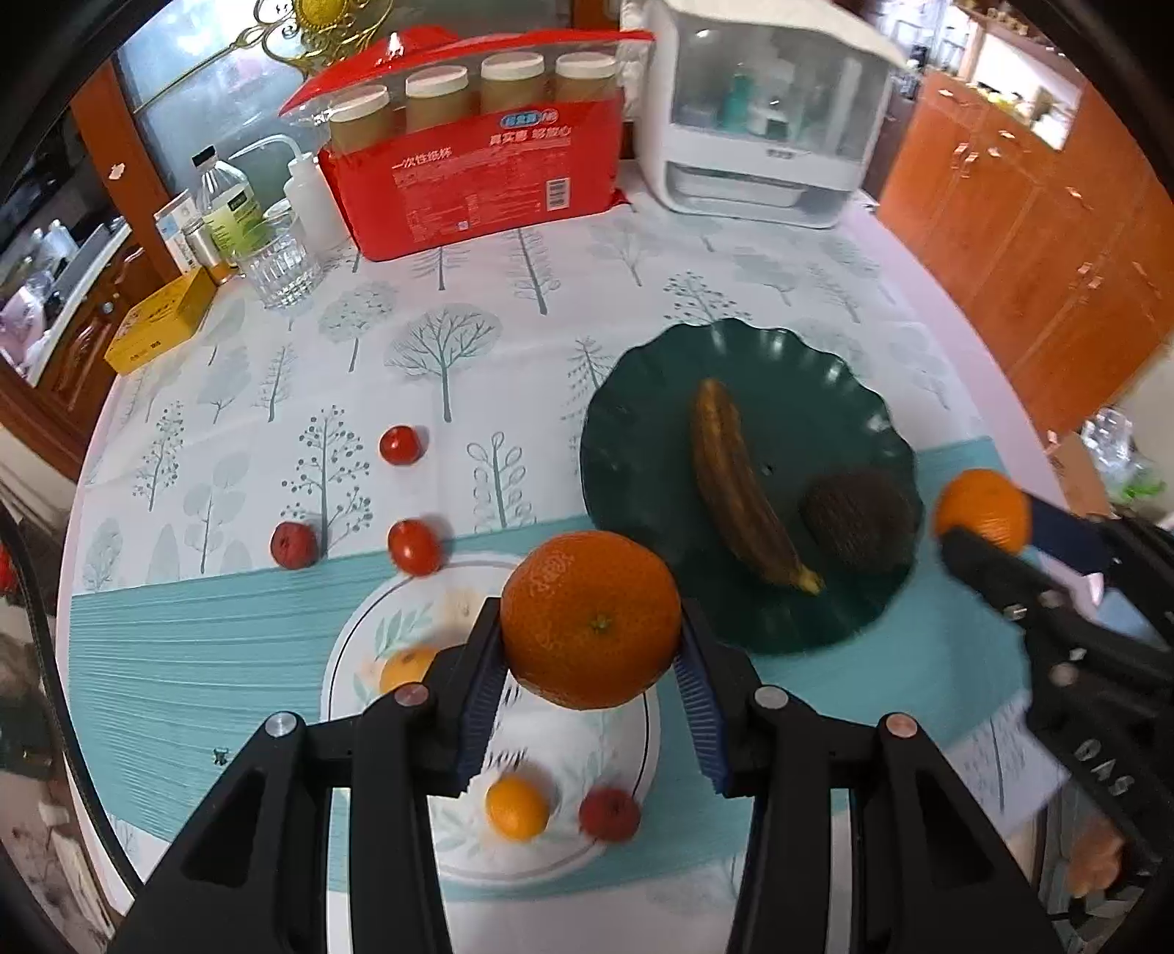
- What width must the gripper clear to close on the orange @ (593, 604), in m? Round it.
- 0.04m.
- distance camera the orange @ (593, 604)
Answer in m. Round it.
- 0.10m.
